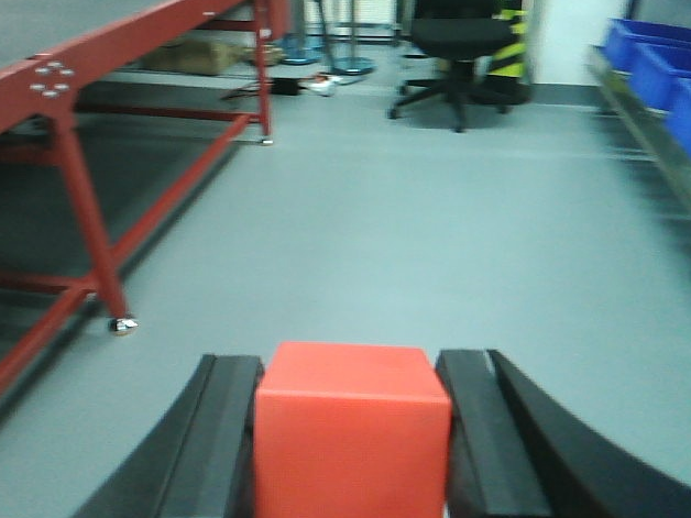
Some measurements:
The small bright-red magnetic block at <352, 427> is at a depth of 10 centimetres.
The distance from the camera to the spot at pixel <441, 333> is 156 centimetres.
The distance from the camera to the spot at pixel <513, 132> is 270 centimetres.
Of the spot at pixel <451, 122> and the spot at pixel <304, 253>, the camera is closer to the spot at pixel <304, 253>.
